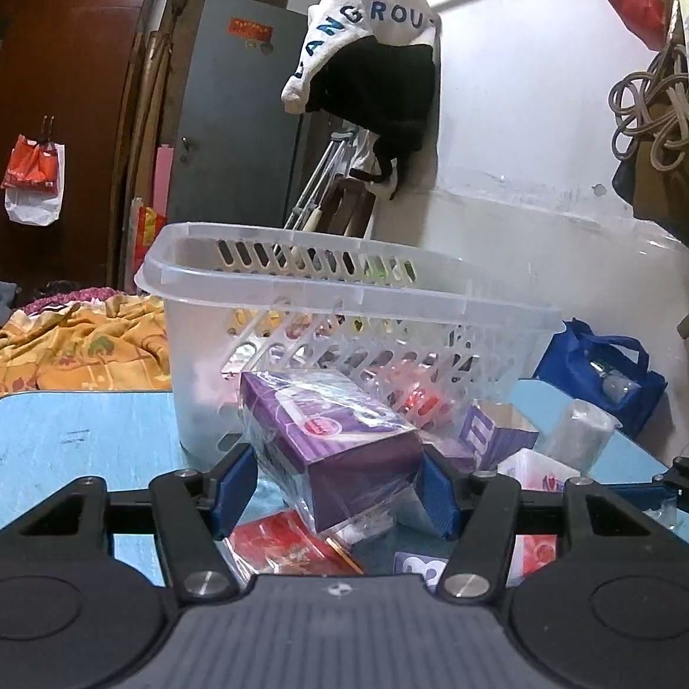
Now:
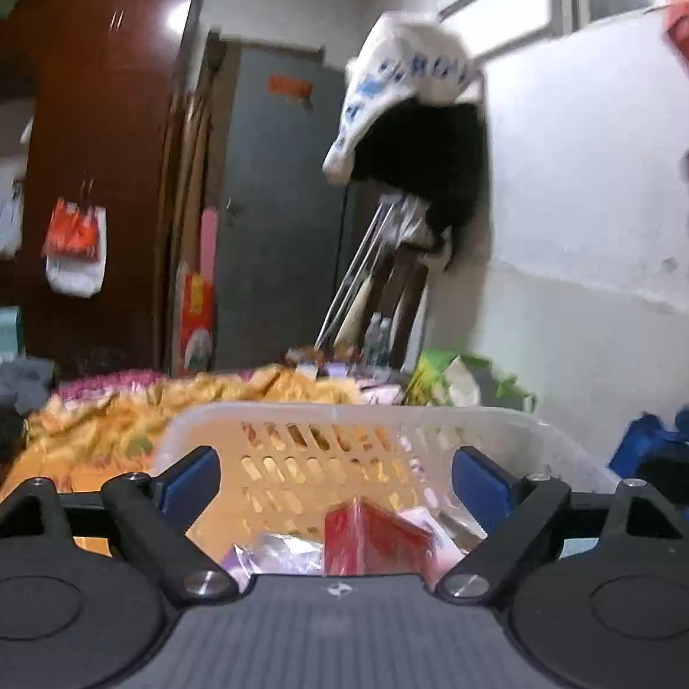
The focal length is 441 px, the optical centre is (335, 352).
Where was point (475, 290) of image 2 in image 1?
[419, 217]
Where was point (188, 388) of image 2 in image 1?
[145, 300]
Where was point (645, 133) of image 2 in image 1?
[583, 78]
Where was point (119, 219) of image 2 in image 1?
[77, 154]
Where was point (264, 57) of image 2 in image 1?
[227, 0]
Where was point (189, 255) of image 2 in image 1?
[143, 190]
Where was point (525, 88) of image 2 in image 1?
[476, 36]
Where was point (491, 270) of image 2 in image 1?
[434, 198]
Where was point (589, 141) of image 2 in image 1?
[531, 83]
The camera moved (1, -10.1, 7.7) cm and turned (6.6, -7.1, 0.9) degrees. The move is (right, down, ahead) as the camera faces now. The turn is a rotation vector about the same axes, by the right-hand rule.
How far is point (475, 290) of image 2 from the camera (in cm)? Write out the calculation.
Match in image 1: (419, 217)
Lens distortion: too large to triangulate
Estimated depth ~ 130.7 cm
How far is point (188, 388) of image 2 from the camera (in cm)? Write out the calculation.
Match in image 1: (145, 300)
Lens distortion: too large to triangulate
Estimated depth ~ 116.1 cm
